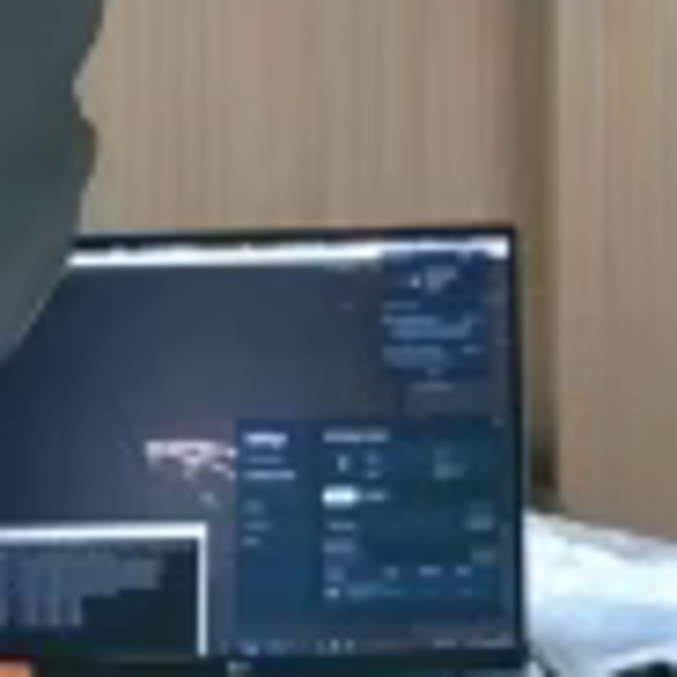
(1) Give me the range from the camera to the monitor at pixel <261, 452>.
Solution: The monitor at pixel <261, 452> sits about 103.1cm away.
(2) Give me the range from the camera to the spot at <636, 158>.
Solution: The spot at <636, 158> sits about 248.9cm away.
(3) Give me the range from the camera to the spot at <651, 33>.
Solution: The spot at <651, 33> sits about 248.6cm away.
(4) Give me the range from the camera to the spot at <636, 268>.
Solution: The spot at <636, 268> sits about 249.7cm away.
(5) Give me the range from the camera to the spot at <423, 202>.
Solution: The spot at <423, 202> sits about 274.1cm away.
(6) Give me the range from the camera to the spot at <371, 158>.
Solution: The spot at <371, 158> sits about 273.8cm away.
